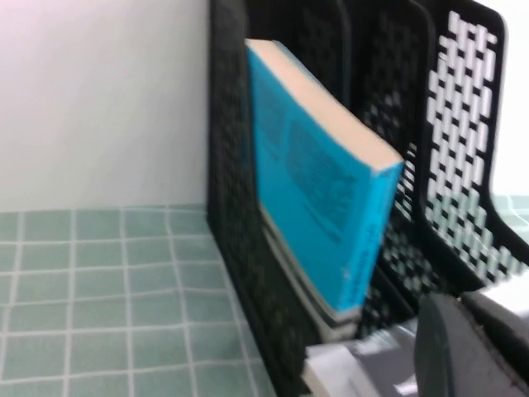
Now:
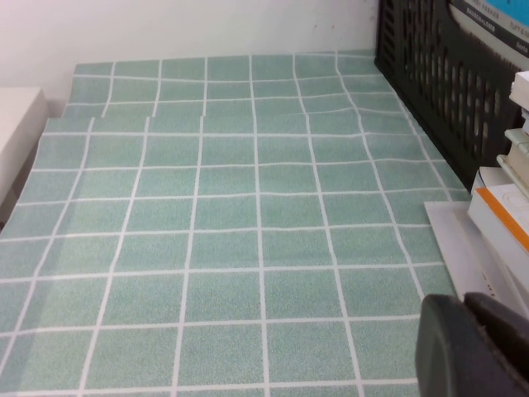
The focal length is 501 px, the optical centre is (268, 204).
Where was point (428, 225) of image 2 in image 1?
out of view
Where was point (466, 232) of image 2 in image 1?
out of view
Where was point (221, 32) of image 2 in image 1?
[39, 188]
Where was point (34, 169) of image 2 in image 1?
out of view
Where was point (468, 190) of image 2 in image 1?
out of view
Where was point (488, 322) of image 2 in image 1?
on the gripper
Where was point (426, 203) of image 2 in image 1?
out of view
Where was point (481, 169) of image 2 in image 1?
out of view
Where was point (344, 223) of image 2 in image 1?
out of view
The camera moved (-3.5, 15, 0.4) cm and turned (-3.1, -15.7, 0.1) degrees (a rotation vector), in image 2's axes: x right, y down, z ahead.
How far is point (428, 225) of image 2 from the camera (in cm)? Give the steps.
In image 1: out of view, so can't triangulate
Estimated depth ~ 37.4 cm
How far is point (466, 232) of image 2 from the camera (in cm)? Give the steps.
In image 1: out of view, so can't triangulate
Estimated depth ~ 36.2 cm
